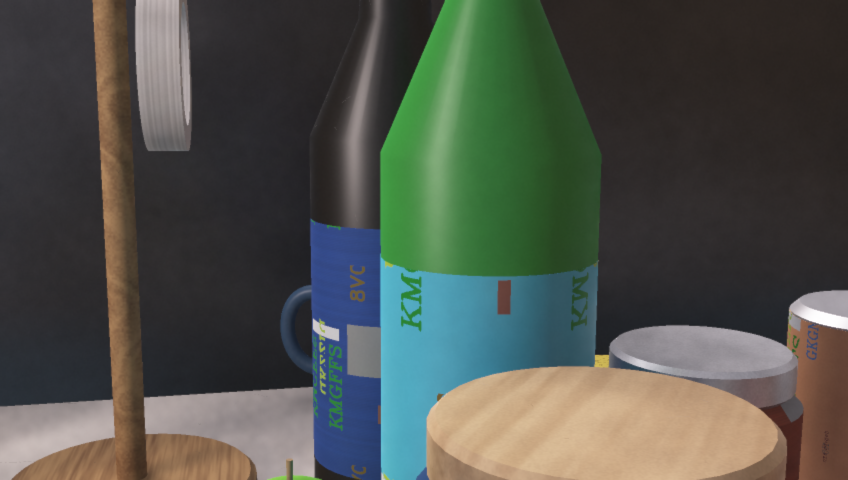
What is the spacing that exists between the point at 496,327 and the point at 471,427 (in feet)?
0.297

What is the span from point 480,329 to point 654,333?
0.373ft

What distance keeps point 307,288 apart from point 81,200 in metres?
0.224

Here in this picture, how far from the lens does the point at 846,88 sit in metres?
0.861

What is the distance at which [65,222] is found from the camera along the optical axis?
28.98 inches

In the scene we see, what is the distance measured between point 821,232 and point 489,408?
0.741 m

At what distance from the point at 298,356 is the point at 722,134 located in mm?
436

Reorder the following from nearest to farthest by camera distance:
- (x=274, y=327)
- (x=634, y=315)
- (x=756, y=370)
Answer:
(x=756, y=370) < (x=274, y=327) < (x=634, y=315)

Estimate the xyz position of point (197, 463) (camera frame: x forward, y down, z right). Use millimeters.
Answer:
(498, 116, -118)

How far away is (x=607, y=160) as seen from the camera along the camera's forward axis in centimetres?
82.3

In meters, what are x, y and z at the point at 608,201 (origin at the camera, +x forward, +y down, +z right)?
(0.829, -0.033, 0.160)

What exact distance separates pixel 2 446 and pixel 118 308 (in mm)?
163

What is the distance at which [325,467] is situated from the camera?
428 mm

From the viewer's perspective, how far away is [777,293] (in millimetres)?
879

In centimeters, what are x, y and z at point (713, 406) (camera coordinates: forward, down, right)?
(22.9, 4.0, 6.9)

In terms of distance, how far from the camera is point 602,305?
2.767 ft

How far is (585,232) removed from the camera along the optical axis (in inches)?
12.31

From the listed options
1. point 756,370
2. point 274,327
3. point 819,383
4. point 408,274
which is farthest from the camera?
point 274,327

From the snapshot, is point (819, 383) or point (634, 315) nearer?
point (819, 383)

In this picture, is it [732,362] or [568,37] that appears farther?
[568,37]

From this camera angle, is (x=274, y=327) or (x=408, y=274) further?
(x=274, y=327)

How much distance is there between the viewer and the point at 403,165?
1.012ft

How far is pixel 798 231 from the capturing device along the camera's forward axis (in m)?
0.873
